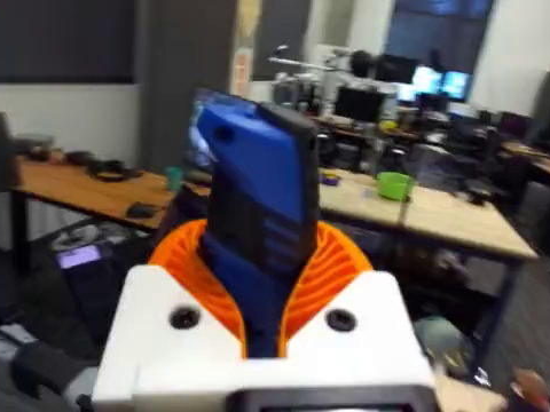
**Question:** Please report the distance between the lens and point <96, 103>. (in m) A rough figure will do. Just the number.
**Answer:** 3.0

**Question:** What depth would a depth sensor at the camera report for point <88, 206>? (in m) A rough figure will do. Just the number.
**Answer:** 1.7

**Question:** Compared with point <339, 116>, is point <123, 174> farther from the camera?
**Answer:** No

**Question:** Give the depth of point <464, 318> relative to the camera. (in m) A rough figure will do. Just the number.
**Answer:** 2.2

**Question:** Depth reading at point <342, 96>? (in m) A rough figure will do. Just the number.
**Answer:** 5.3

**Question:** How much distance separates the camera from point <127, 37>? (in m) A rough figure will do. Just the number.
**Answer:** 3.2

